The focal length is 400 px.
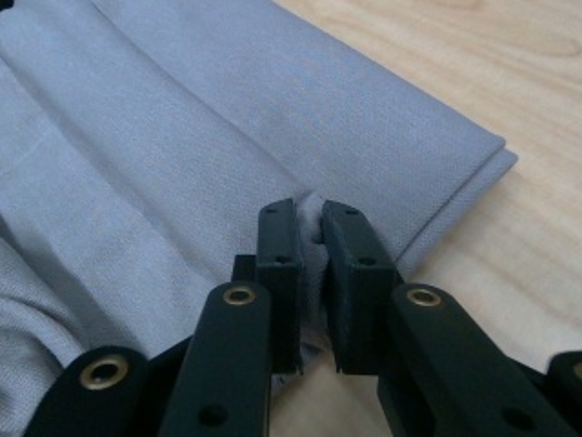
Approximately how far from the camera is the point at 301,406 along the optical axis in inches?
4.07

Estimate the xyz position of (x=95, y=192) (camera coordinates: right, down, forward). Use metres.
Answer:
(-0.062, -0.008, 0.122)

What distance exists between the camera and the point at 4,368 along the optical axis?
0.087 m

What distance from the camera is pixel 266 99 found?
13.3cm

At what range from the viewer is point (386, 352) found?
2.93 inches

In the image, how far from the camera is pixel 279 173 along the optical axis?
0.362ft

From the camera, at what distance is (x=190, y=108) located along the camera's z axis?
13.3 cm

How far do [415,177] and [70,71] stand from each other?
0.463 ft

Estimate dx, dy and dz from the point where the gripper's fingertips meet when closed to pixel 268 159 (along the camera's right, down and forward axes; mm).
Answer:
(-9, -24, 3)

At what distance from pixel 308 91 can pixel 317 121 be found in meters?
0.015

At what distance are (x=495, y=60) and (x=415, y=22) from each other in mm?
36

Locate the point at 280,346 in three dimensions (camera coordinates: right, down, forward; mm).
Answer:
(-2, 25, 77)

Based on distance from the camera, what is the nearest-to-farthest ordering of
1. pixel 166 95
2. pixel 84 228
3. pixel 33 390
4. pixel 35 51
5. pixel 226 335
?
pixel 226 335 → pixel 33 390 → pixel 84 228 → pixel 166 95 → pixel 35 51

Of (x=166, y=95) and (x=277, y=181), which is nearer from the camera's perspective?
(x=277, y=181)

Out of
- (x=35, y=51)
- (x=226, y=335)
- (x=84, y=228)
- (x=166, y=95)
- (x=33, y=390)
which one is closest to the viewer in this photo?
(x=226, y=335)

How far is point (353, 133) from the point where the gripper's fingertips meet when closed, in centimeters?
3.6

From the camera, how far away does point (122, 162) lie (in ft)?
0.407

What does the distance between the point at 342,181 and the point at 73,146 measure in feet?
0.323

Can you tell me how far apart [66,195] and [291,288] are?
0.290 ft

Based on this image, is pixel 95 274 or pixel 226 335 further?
pixel 95 274

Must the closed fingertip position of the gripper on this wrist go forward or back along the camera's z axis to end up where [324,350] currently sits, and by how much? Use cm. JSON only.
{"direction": "back", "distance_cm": 2.2}

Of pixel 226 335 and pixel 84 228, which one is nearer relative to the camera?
pixel 226 335

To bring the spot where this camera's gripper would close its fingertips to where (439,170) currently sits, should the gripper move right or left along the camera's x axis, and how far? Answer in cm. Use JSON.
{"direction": "right", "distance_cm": 3.6}

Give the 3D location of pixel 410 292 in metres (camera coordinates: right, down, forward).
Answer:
(0.022, 0.013, 0.073)

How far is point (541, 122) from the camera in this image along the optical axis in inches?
5.51

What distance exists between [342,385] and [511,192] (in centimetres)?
7.9

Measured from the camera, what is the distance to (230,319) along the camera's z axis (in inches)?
2.54
